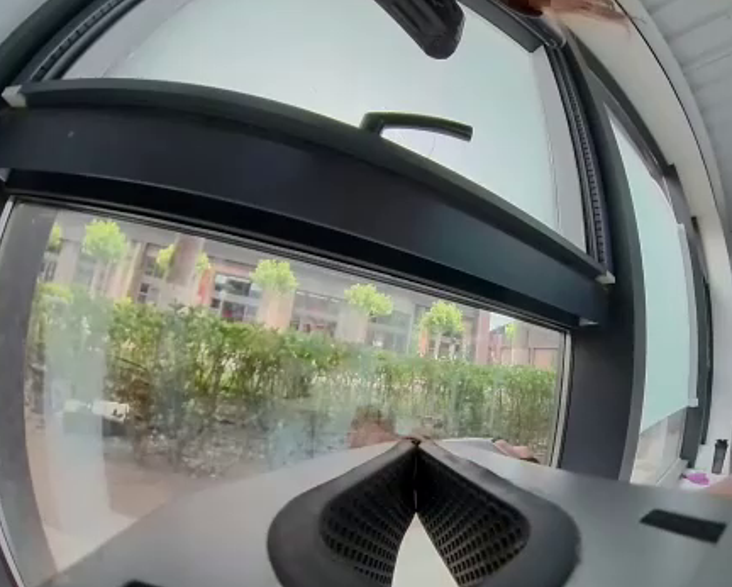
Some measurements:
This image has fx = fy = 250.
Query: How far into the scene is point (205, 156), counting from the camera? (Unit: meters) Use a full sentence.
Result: Point (205, 156) appears at a camera distance of 0.180 m.
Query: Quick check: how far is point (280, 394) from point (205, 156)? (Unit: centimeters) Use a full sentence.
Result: Point (205, 156) lies at a distance from point (280, 394) of about 23.3 cm.
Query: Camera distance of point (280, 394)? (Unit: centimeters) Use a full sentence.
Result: Relative to the camera, point (280, 394) sits at a depth of 26.4 cm.
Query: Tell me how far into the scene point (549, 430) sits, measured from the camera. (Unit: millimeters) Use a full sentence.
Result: The distance from the camera to point (549, 430) is 336 mm.
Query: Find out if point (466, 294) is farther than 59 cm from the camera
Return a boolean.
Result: false
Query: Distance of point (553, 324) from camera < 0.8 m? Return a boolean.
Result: true
